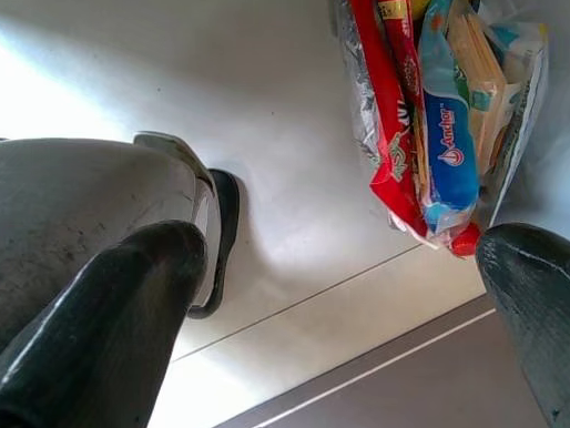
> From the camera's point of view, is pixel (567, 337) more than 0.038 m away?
yep
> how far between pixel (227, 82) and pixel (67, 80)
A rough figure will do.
about 0.19 m
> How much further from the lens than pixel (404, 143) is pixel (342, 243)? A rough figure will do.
about 0.32 m
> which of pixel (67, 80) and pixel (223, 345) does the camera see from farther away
pixel (223, 345)
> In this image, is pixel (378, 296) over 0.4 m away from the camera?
yep
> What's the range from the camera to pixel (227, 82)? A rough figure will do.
about 0.56 m
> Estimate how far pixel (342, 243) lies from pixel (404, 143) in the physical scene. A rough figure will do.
about 0.33 m
